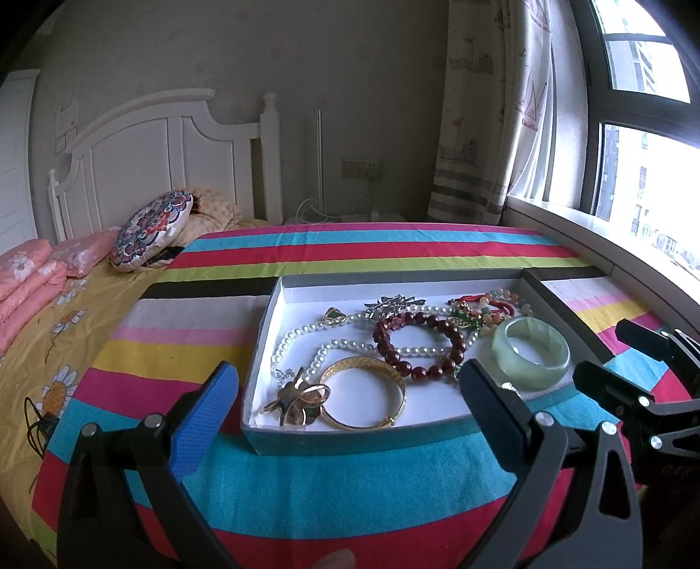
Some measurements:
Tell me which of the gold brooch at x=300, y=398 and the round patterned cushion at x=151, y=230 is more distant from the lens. Looks like the round patterned cushion.
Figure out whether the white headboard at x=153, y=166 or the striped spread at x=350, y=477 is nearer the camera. The striped spread is closer to the camera.
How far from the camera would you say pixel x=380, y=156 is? Around 104.4 cm.
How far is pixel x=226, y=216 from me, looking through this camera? It's about 96.8 cm away.
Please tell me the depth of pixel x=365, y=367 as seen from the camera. Depth: 19.7 cm.
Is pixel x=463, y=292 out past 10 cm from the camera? yes
